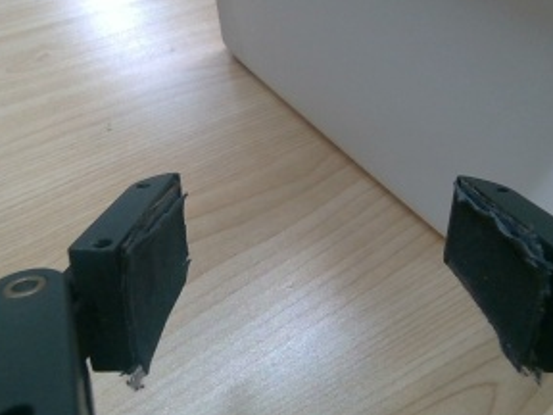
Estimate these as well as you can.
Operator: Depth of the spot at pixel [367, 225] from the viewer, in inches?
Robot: 7.8 in.
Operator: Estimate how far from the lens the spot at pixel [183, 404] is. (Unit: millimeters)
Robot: The camera is 152 mm from the spot at pixel [183, 404].
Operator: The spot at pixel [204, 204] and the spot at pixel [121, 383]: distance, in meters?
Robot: Roughly 0.086 m in a straight line.
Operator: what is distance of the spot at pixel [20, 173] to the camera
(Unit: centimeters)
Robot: 21.7 cm, roughly.
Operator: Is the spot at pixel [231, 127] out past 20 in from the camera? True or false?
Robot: false
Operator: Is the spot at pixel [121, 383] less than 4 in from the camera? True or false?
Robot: false
